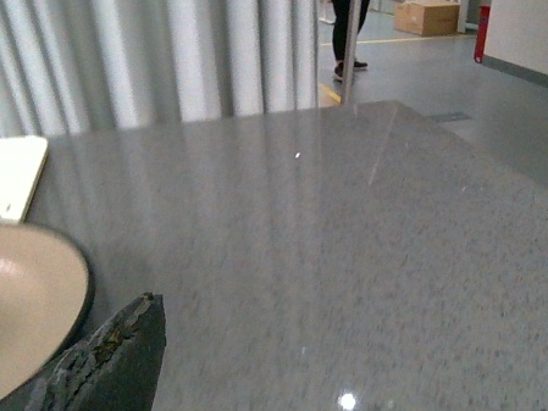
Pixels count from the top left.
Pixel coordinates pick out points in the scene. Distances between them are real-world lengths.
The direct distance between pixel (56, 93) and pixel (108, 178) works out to 19 cm.
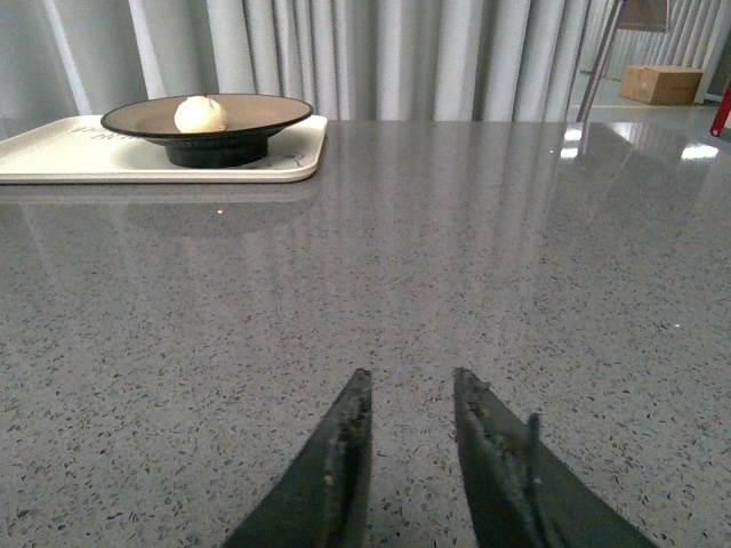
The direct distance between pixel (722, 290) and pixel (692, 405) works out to 13 cm.
